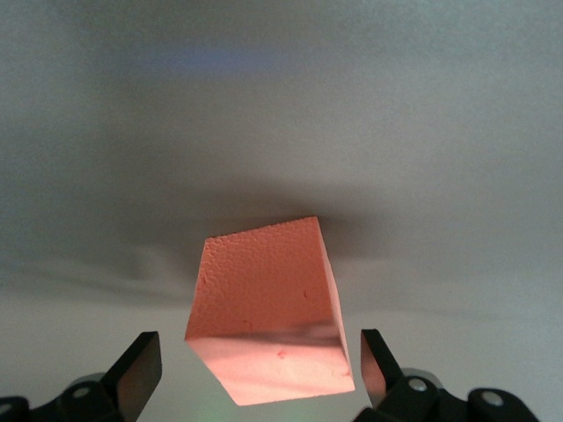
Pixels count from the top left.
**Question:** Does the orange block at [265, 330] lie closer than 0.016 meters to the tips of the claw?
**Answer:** No

